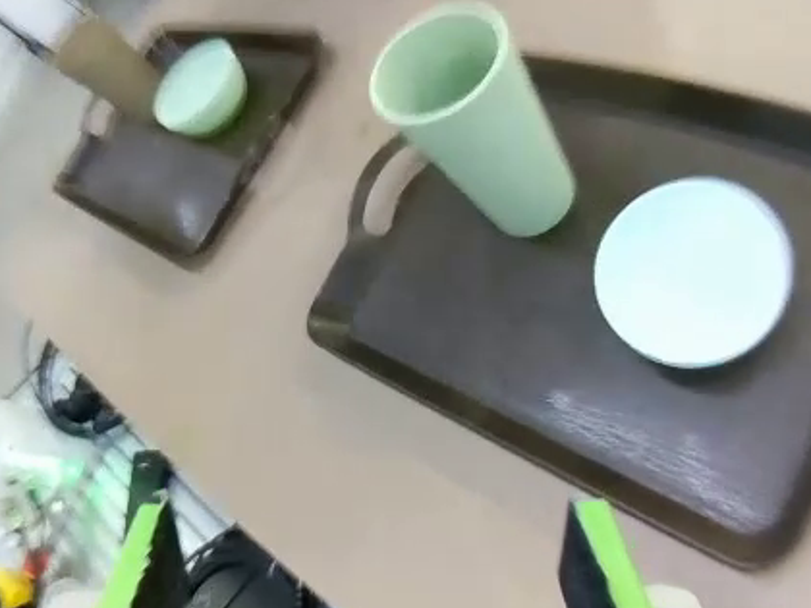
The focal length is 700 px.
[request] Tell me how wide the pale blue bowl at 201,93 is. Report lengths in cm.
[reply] 10.7
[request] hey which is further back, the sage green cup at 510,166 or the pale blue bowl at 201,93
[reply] pale blue bowl
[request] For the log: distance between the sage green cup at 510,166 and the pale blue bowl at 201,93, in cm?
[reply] 42.9
